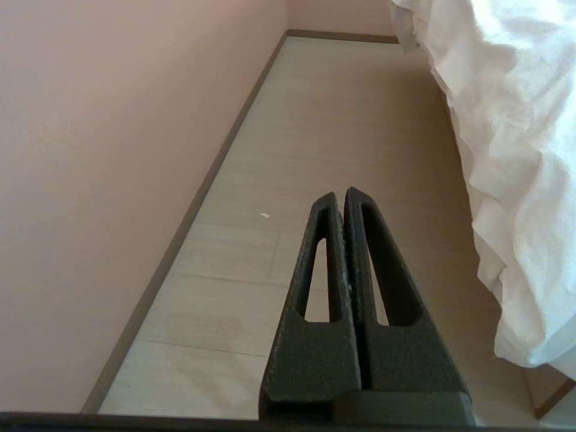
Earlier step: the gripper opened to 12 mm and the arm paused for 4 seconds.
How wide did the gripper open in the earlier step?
The gripper opened to 12 mm.
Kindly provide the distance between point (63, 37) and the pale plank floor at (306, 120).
102.4 cm.
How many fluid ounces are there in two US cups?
16 fluid ounces
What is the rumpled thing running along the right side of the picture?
It is a wrinkled white sheet of soft material, like bedding.
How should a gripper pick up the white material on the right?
Pinch a loose fold and lift gently.
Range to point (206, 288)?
97.0 cm.
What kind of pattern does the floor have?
It has a pale wood-plank pattern with thin seams between the boards.
